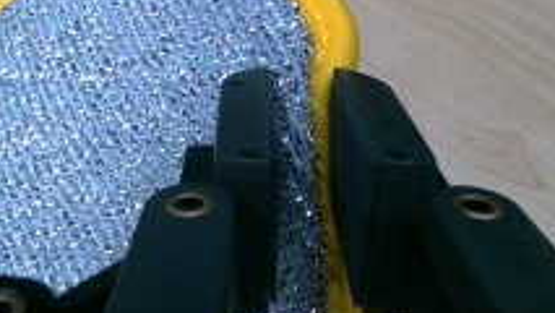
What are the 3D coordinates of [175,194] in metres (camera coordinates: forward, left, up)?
(0.073, 0.013, -0.005)

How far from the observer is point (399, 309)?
8.4 centimetres

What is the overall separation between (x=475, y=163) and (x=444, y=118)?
25 millimetres

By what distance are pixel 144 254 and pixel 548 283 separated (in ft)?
0.139

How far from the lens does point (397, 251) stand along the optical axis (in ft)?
0.265

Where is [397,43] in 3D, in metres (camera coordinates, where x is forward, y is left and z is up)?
(0.286, -0.061, 0.058)

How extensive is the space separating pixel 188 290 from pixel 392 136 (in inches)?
1.52

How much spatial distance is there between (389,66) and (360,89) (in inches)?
7.40

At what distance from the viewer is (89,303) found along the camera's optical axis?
0.066 metres

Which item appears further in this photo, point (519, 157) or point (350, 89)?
point (519, 157)

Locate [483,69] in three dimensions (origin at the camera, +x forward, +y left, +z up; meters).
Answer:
(0.276, -0.100, 0.043)

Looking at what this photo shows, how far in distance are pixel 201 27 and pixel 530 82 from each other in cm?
20.4

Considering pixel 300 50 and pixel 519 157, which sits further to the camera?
pixel 519 157

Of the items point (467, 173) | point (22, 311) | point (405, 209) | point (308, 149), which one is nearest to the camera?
point (22, 311)

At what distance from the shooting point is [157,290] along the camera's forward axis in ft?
0.192

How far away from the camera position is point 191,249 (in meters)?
0.064

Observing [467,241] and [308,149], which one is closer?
[467,241]

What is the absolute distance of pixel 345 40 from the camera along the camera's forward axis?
0.386 ft

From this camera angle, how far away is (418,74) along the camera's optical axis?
10.85 inches

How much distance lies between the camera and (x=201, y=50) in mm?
120

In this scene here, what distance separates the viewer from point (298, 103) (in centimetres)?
10.8

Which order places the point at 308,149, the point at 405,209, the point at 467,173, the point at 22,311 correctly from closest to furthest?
the point at 22,311 → the point at 405,209 → the point at 308,149 → the point at 467,173
